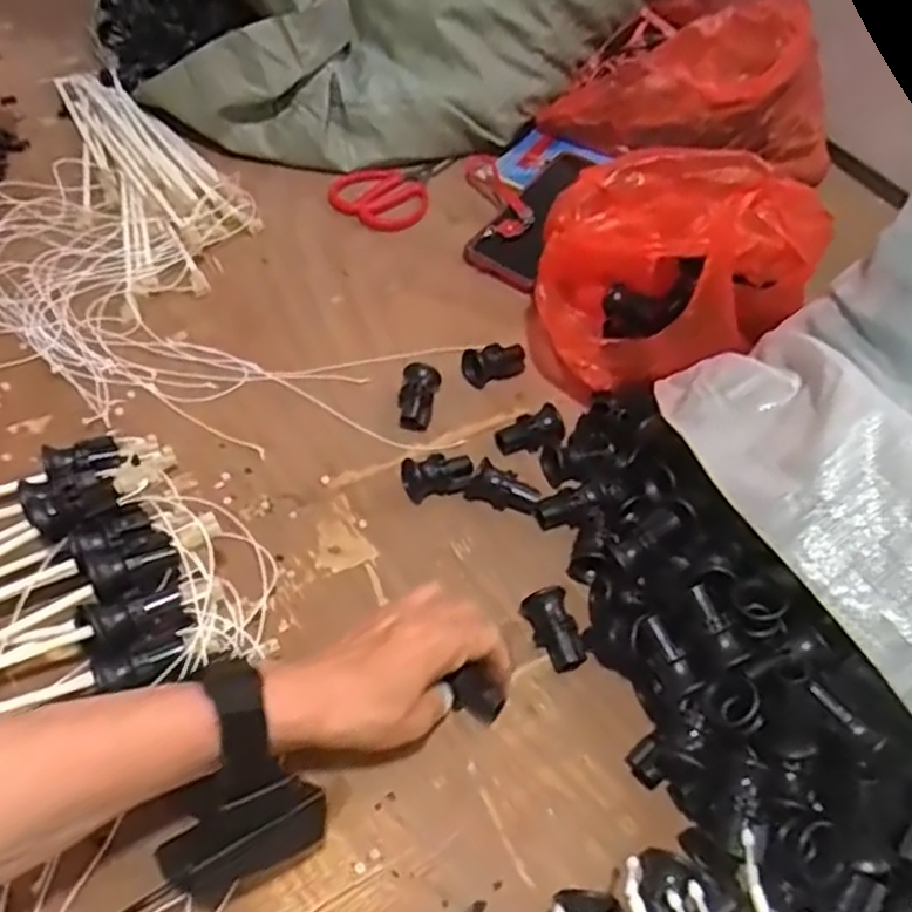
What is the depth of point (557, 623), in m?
0.48
